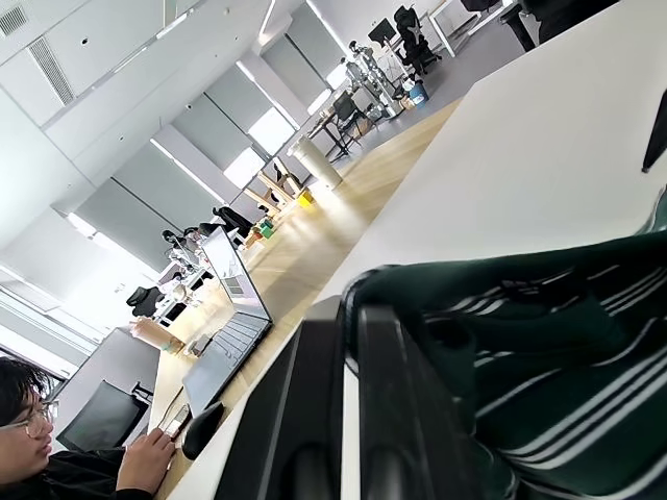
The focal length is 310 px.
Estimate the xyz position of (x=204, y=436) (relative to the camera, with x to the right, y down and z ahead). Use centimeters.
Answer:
(-22.6, 27.4, 52.5)

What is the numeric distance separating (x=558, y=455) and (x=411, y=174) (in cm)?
57.5

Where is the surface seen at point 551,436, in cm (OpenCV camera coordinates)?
(9.9, 7.7, 14.8)

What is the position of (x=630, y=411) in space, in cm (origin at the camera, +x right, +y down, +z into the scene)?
(13.2, 6.4, 14.2)

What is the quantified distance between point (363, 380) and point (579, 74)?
2.034 feet

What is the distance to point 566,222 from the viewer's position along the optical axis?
0.995ft

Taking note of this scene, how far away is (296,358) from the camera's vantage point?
71 millimetres

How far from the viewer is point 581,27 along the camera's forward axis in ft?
1.88

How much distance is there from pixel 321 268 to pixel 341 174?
0.58 m

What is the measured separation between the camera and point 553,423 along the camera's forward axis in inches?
5.87

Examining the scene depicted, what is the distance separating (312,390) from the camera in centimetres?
6.3

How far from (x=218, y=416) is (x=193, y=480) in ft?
0.35

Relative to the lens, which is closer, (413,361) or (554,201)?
(413,361)

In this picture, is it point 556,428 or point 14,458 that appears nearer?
point 556,428

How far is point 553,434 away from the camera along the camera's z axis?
0.485 ft

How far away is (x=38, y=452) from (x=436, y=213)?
850 millimetres

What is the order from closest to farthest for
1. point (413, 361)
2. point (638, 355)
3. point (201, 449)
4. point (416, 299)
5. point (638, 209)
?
point (413, 361) → point (416, 299) → point (638, 355) → point (638, 209) → point (201, 449)

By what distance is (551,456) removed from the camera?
14.5 cm

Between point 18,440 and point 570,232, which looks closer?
point 570,232

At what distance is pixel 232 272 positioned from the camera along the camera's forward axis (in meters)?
0.76

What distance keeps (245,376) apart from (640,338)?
0.55 metres

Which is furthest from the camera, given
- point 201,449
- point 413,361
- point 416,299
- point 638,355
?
point 201,449

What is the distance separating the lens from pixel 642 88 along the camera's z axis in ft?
1.16
